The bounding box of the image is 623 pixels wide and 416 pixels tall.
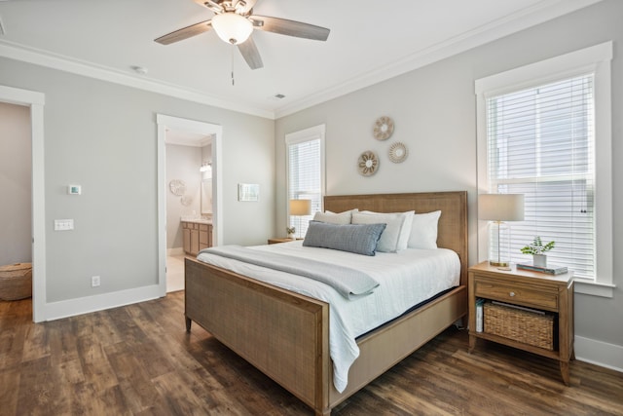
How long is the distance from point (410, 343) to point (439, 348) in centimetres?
58

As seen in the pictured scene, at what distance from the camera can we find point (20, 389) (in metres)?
2.10

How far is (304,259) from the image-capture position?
2.41 meters

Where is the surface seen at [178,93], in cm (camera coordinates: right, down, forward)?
(-183, -158, 429)

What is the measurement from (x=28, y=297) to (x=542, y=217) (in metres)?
5.97

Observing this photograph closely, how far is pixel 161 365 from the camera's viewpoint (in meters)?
2.40

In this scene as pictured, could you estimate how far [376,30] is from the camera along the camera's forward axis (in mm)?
2885

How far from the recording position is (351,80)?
404 cm

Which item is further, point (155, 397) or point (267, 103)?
point (267, 103)

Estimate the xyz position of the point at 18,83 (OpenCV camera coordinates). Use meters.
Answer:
(-3.02, -1.28, 3.21)

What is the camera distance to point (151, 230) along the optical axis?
161 inches

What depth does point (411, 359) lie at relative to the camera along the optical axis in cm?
247

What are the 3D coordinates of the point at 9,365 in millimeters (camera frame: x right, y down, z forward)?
(-2324, 1213, 2400)

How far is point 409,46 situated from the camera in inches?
125

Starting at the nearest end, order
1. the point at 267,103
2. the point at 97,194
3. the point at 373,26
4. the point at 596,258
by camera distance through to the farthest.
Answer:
the point at 596,258, the point at 373,26, the point at 97,194, the point at 267,103

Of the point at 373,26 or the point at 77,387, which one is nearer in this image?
the point at 77,387

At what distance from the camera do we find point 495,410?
184cm

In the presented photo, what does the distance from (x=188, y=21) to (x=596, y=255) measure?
381 centimetres

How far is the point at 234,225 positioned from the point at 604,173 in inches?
170

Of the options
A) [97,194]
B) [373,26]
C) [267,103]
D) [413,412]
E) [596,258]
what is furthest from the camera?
[267,103]

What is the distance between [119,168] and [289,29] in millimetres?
2782

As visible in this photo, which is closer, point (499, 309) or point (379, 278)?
point (379, 278)

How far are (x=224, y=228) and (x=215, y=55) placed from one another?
2.48 metres
